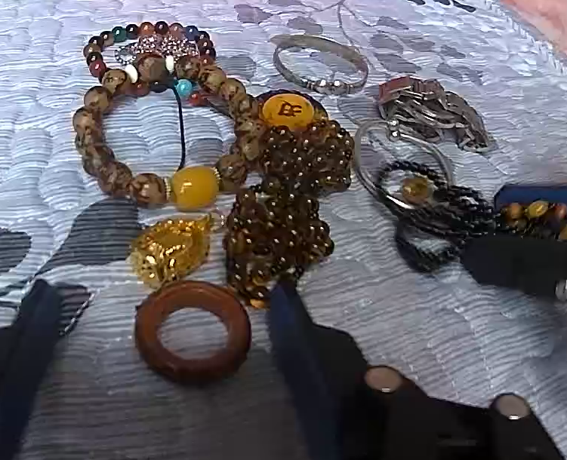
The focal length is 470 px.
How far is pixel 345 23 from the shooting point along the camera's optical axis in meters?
0.270

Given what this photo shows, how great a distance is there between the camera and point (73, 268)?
122mm

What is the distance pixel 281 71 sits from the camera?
0.213m

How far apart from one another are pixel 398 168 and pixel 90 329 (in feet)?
0.422

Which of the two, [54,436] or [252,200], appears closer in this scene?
[54,436]

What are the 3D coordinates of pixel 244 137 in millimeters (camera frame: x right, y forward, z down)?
(-13, 159, -32)

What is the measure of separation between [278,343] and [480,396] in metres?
0.066

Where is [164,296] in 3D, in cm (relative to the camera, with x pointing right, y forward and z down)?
(-3.0, 11.7, 1.8)

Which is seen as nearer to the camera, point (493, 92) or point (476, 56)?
point (493, 92)

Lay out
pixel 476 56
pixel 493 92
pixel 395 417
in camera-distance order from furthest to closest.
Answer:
pixel 476 56 → pixel 493 92 → pixel 395 417

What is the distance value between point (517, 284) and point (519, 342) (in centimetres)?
1.9

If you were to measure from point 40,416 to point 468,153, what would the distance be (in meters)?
0.195

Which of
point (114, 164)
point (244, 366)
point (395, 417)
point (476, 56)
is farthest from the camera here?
point (476, 56)

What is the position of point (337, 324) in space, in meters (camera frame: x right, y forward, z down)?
(0.016, 0.130, 0.027)

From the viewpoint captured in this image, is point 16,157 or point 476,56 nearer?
point 16,157

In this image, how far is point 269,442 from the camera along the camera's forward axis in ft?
0.342

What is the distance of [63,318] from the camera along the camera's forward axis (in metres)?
0.111

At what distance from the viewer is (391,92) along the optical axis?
0.195 m

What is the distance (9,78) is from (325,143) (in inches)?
5.55

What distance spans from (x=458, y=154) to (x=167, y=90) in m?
0.132

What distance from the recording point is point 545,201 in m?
0.156

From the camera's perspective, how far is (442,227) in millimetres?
156

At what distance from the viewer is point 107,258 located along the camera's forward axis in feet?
0.415
